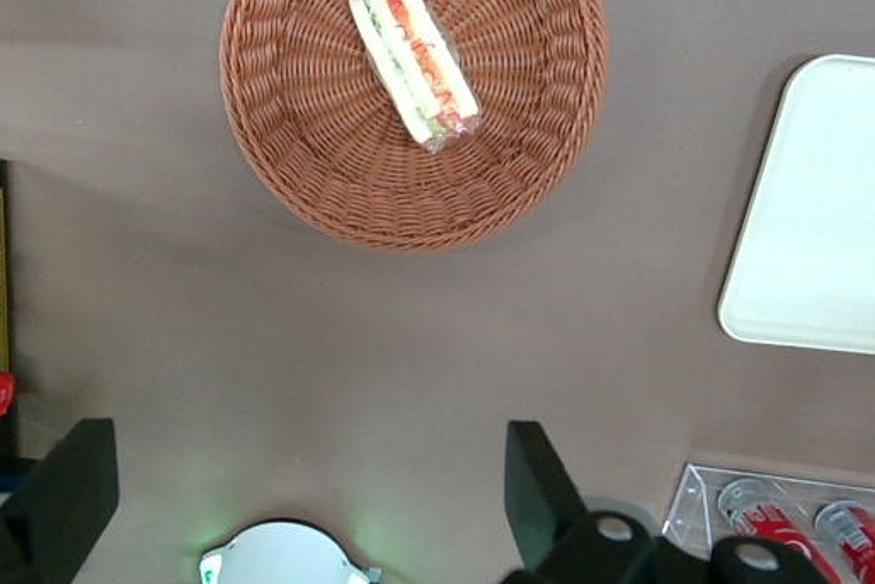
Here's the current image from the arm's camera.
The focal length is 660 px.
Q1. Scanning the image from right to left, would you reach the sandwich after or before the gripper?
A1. Before

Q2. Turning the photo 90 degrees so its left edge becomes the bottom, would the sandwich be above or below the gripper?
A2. Above

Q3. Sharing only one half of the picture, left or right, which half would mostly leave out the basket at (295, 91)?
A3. Right

